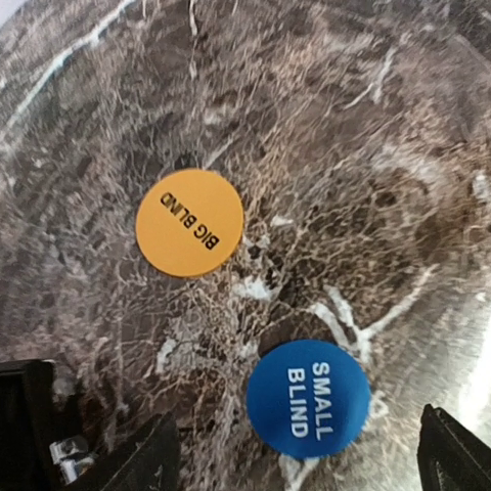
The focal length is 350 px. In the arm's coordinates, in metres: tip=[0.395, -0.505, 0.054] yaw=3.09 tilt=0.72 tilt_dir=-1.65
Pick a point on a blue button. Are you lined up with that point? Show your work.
Blue button: at (307, 388)
Spot straight below the gripper: (296, 413)
Error right in the picture ≈ 0.005 m
Error up in the picture ≈ 0.009 m
Picture right, in the arm's axes = (cos(yaw), sin(yaw)) = (cos(3.09), sin(3.09)) = (-0.999, 0.052)
Picture up, in the arm's axes = (-sin(yaw), cos(yaw)) = (-0.052, -0.999)
Move = error right · picture right + error up · picture up = 0.005 · (-0.999, 0.052) + 0.009 · (-0.052, -0.999) = (-0.005, -0.009) m
Target = tip + move = (0.395, -0.505) + (-0.005, -0.009) = (0.390, -0.514) m
Distance to move = √((-0.005)² + (-0.009)²) = 0.010 m
Lined up (within 0.02 m)? 0.010 < 0.02, so yes
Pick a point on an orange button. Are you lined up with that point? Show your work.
Orange button: at (189, 220)
Spot straight below the gripper: (296, 413)
Error right in the picture ≈ -0.045 m
Error up in the picture ≈ 0.079 m
Picture right, in the arm's axes = (cos(yaw), sin(yaw)) = (cos(3.09), sin(3.09)) = (-0.999, 0.052)
Picture up, in the arm's axes = (-sin(yaw), cos(yaw)) = (-0.052, -0.999)
Move = error right · picture right + error up · picture up = -0.045 · (-0.999, 0.052) + 0.079 · (-0.052, -0.999) = (0.041, -0.081) m
Target = tip + move = (0.395, -0.505) + (0.041, -0.081) = (0.436, -0.586) m
Distance to move = √(0.041² + (-0.081)²) = 0.091 m
Lined up (within 0.02 m)? 0.091 ≥ 0.02, so no
